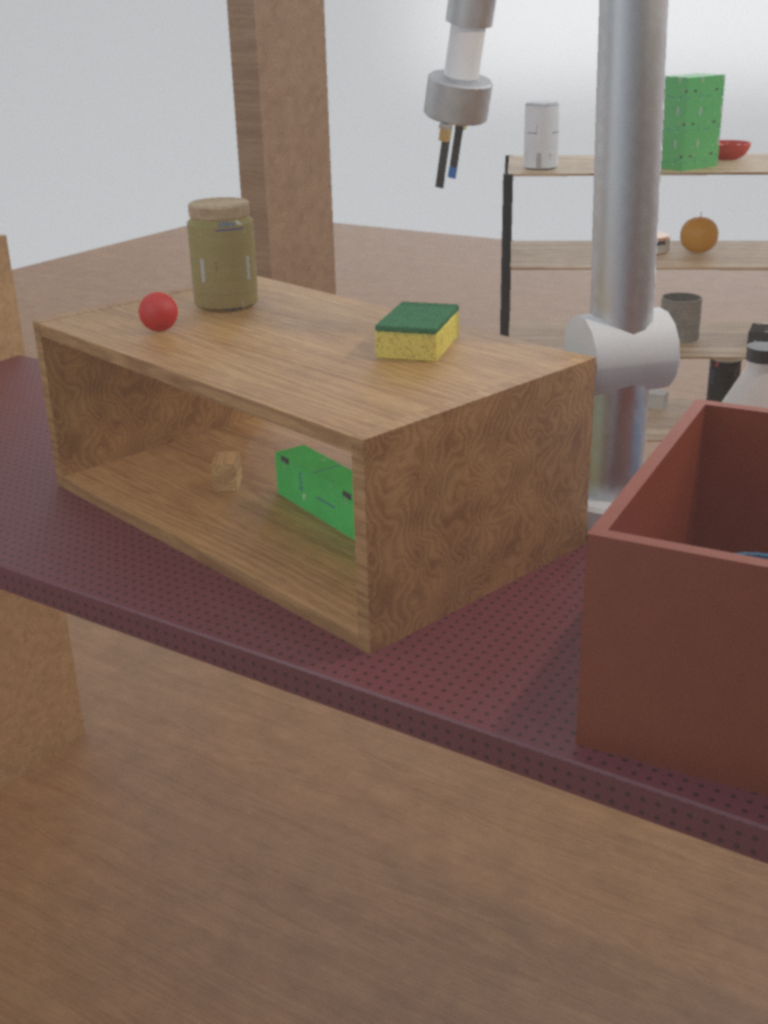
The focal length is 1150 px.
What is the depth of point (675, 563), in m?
0.743
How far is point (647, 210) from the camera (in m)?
1.031
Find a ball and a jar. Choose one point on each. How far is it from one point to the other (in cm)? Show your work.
Ball: at (158, 311), depth ≈ 114.6 cm
Jar: at (222, 254), depth ≈ 120.3 cm
Offset across the image ≈ 8.9 cm
Depth offset = 120.3 - 114.6 = 5.7 cm
Straight-line distance = sqrt(offset across the image^2 + depth offset^2) = sqrt(8.9^2 + 5.7^2) = 10.6 cm
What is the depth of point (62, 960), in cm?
159.1
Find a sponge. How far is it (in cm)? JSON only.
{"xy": [417, 331], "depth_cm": 104.5}
